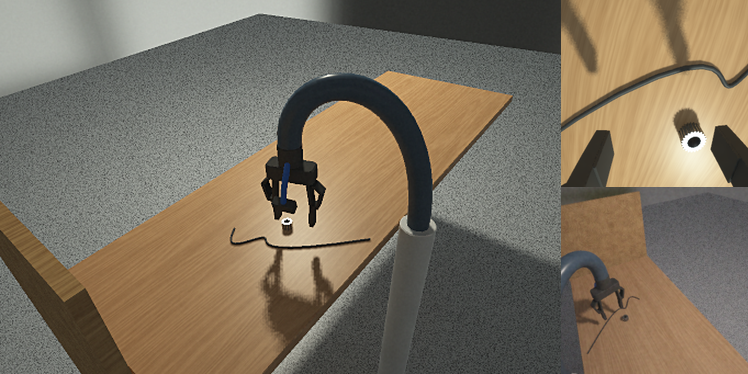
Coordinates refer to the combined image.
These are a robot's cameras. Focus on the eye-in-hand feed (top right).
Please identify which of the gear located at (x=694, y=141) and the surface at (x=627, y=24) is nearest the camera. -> the surface at (x=627, y=24)
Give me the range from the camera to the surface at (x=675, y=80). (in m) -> 0.159 meters
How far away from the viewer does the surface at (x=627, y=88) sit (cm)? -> 15.6 centimeters
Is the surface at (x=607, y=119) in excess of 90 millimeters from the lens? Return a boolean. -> true
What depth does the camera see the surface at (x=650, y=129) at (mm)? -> 177 millimeters
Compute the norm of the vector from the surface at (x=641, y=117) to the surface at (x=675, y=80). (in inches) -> 2.2 inches
